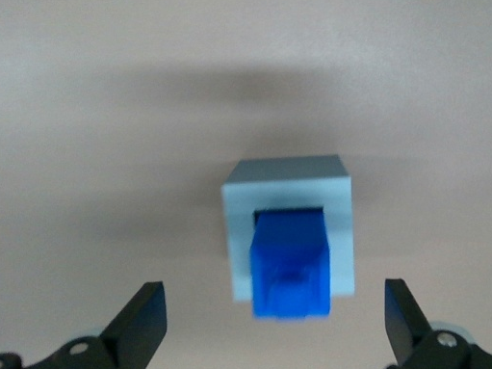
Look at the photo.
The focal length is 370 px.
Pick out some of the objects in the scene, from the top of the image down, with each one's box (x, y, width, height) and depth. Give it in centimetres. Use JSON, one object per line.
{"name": "light blue square block", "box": [221, 155, 133, 146], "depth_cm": 26.2}
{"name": "blue block", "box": [250, 209, 80, 109], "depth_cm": 21.2}

